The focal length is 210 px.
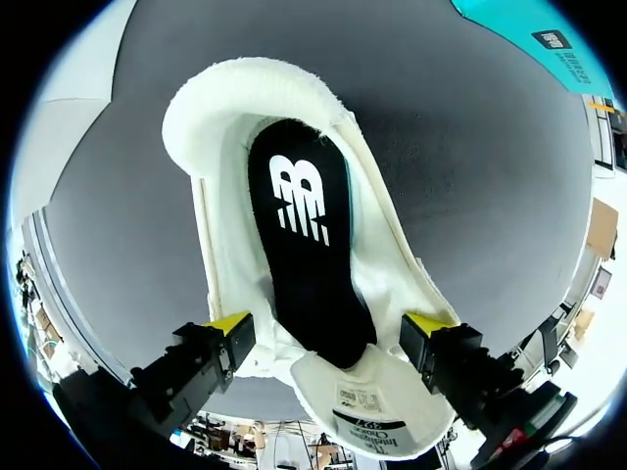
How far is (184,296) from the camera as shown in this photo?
0.19 metres

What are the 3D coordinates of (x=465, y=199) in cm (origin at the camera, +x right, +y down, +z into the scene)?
(13.6, -4.1, 16.8)

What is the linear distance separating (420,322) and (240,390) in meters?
0.37

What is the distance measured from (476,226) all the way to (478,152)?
8.0 centimetres

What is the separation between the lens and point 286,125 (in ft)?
0.32

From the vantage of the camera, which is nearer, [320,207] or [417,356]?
[417,356]

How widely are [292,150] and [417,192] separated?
114 mm

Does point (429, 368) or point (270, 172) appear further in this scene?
point (270, 172)

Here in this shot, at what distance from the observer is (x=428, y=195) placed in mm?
164

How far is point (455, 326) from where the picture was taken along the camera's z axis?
0.07 m

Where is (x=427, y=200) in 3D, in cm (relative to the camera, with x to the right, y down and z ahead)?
(8.8, -3.6, 16.6)

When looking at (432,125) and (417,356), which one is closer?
(417,356)

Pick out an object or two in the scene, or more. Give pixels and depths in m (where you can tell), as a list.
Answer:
- black insole [304, 255]: 0.134 m
- tongue [367, 406]

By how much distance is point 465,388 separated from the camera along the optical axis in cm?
4.2

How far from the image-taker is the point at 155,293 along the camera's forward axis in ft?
0.60

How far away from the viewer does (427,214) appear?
0.562 feet

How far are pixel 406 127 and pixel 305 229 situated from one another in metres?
0.12

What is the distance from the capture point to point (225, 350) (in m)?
0.07
